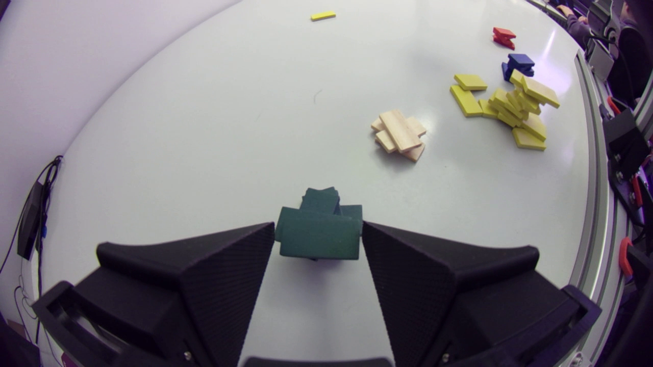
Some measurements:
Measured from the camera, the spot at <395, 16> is 322 millimetres away.
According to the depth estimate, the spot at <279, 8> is 425 millimetres from the camera.
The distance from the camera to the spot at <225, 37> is 386 millimetres.
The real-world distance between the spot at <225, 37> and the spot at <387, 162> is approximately 405 millimetres.
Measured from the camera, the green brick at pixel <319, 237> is 128 millimetres away.
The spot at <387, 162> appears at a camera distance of 179 millimetres.
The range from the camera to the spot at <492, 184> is 149 millimetres.
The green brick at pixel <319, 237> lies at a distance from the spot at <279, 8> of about 501 millimetres.
